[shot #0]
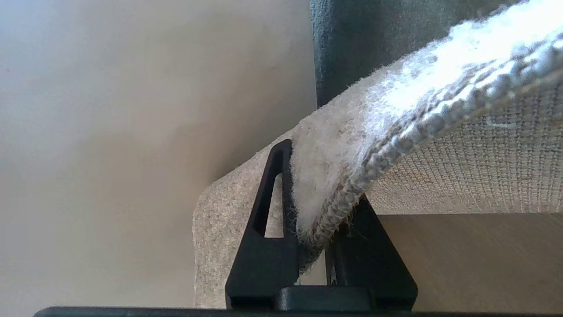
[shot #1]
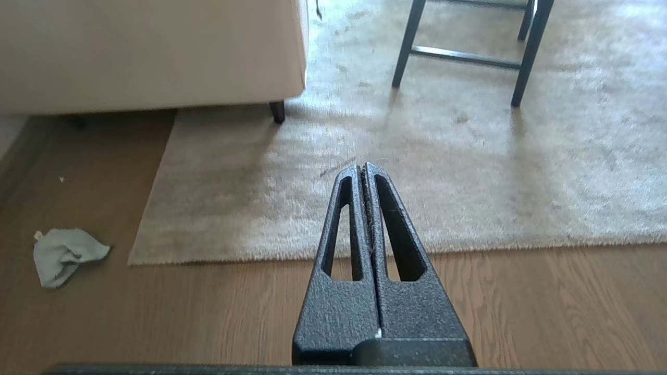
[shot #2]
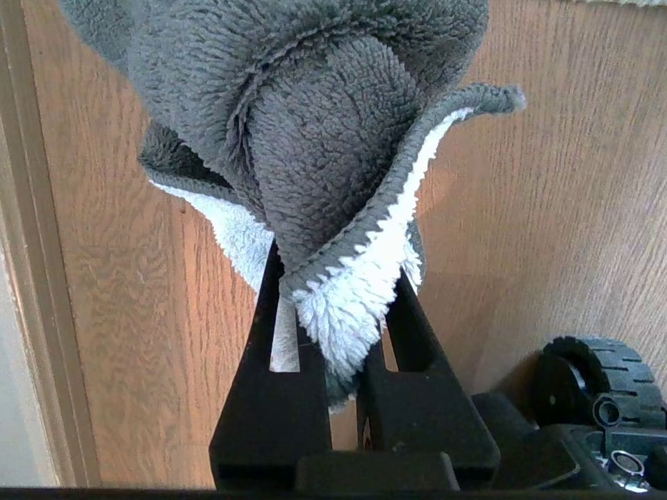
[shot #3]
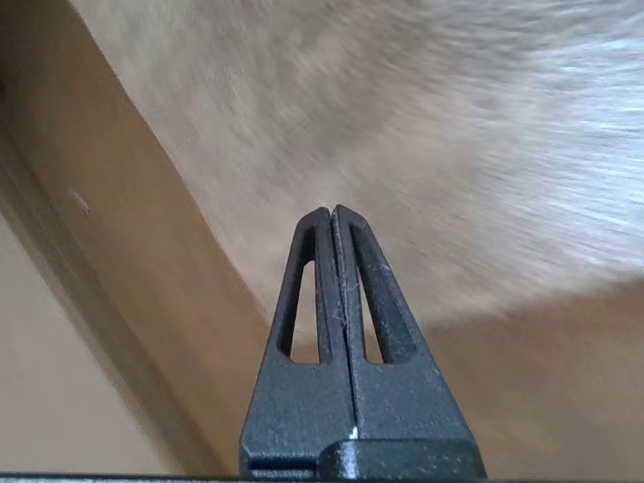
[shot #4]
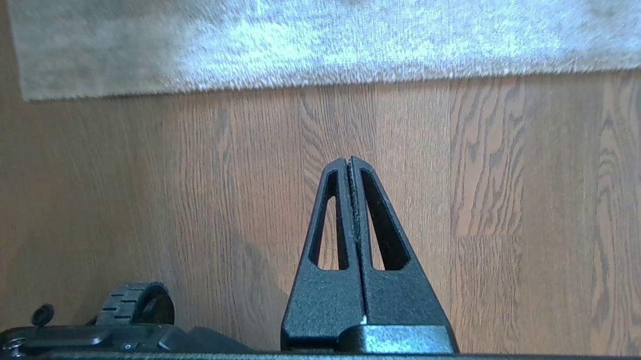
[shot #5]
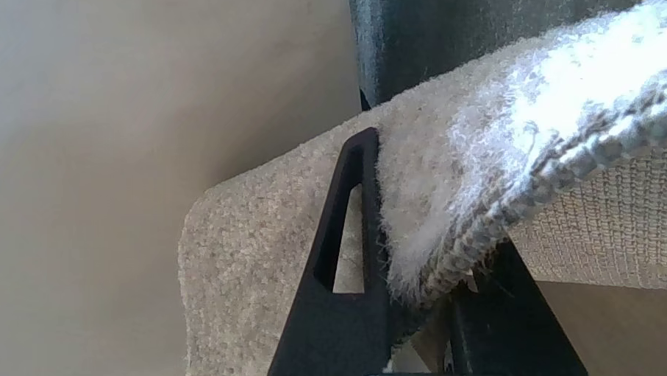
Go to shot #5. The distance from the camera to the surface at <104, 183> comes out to 22.1 cm.
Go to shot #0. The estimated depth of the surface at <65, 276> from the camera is 23.3 cm.
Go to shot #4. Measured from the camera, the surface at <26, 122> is 56.5 cm away.
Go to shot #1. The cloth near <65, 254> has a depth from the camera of 76.9 cm.
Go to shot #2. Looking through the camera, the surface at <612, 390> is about 46.1 cm away.
